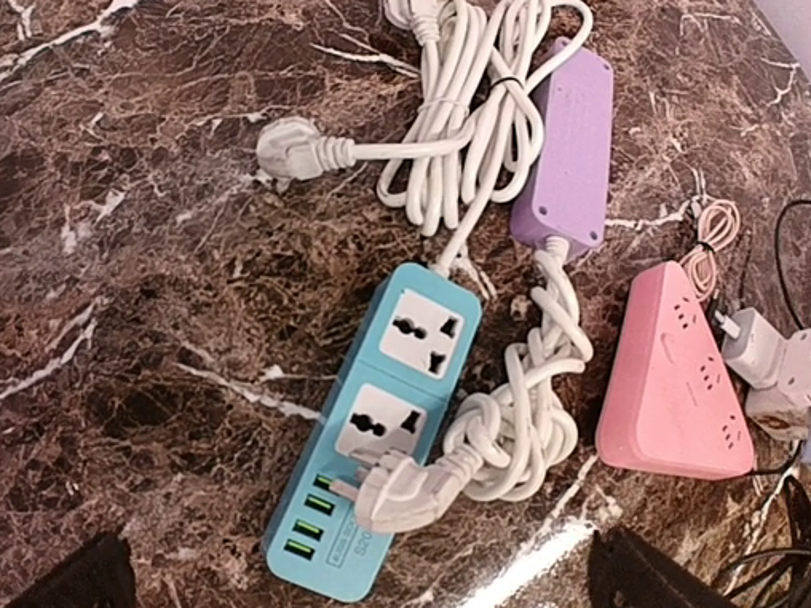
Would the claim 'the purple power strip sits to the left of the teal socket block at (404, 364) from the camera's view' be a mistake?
yes

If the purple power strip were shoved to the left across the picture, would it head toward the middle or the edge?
the middle

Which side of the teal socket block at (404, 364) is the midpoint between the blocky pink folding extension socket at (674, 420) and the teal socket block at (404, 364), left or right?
right

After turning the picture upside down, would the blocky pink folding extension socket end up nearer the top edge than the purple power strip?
yes

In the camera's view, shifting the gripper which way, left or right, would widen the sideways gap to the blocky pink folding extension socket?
left

